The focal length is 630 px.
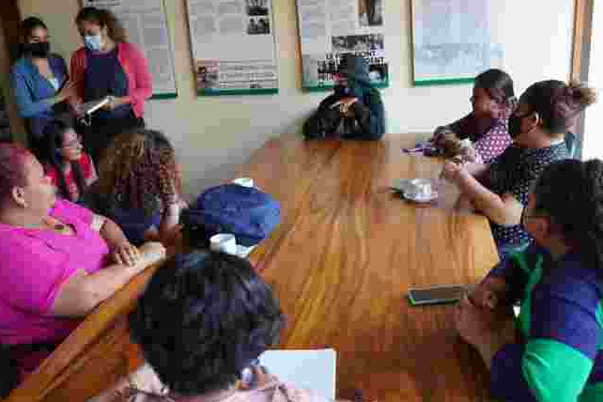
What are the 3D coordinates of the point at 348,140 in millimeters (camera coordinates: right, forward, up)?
(264, 3474, 334)

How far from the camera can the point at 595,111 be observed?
3.41 meters

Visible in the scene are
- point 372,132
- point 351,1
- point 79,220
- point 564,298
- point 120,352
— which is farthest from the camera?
point 351,1

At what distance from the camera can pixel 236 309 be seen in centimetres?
81

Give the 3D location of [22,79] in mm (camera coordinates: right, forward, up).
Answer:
(-1762, 4061, 765)

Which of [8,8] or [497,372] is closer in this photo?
[497,372]

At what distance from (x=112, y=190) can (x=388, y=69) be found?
2.57m

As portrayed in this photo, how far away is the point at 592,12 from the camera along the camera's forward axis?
3.35 m

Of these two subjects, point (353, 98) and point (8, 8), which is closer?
point (353, 98)

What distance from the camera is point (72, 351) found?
1.37 metres

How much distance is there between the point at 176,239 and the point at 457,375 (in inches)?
44.7

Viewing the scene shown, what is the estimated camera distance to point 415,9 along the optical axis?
13.3 ft

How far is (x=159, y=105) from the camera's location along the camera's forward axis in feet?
15.0

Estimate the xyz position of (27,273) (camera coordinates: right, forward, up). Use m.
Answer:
(-0.65, 1.50, -0.17)

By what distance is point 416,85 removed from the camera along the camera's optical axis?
166 inches

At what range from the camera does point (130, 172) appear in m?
2.09

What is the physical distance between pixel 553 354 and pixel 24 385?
1016 millimetres

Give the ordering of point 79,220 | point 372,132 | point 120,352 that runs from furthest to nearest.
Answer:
point 372,132, point 79,220, point 120,352

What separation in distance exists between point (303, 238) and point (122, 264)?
1.82 ft

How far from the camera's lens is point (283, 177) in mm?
2733

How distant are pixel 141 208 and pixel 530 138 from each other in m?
1.29

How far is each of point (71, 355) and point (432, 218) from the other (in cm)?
119

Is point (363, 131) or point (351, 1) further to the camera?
point (351, 1)
